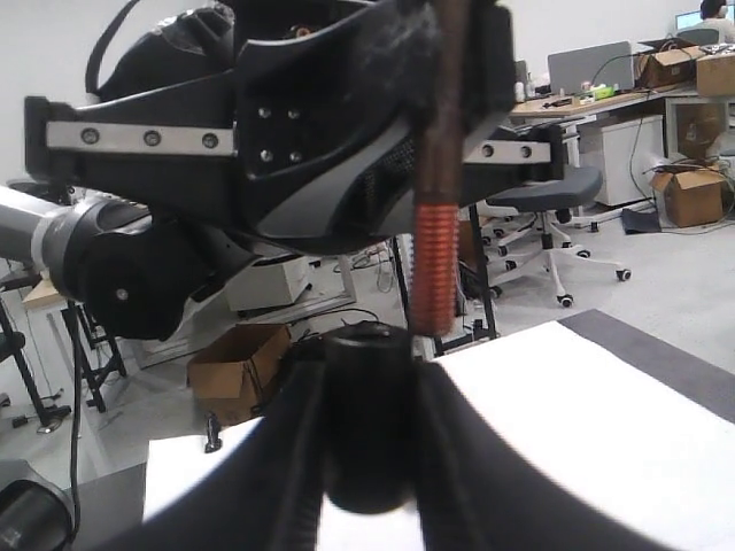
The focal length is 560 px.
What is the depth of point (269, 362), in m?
2.241
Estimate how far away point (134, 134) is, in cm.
15.2
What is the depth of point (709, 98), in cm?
312.9
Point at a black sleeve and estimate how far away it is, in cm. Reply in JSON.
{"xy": [368, 419], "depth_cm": 10.4}
